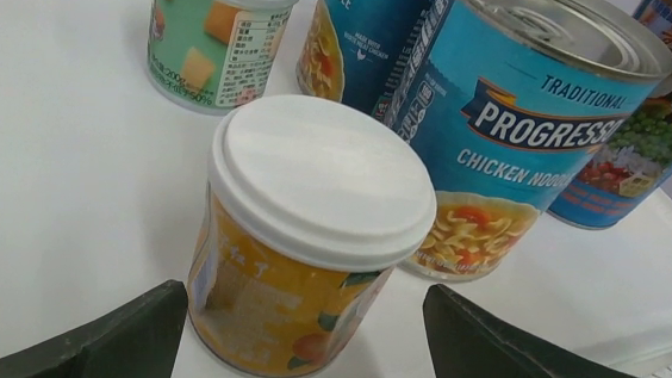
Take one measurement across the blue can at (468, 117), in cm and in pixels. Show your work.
True size ≈ 7.6 cm
Edges: (396, 88), (582, 165)
Size in pixels = √((582 − 396)² + (165 − 88)²) = 201 px
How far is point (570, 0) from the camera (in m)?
0.18
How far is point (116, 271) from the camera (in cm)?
16.6
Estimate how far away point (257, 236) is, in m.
0.11
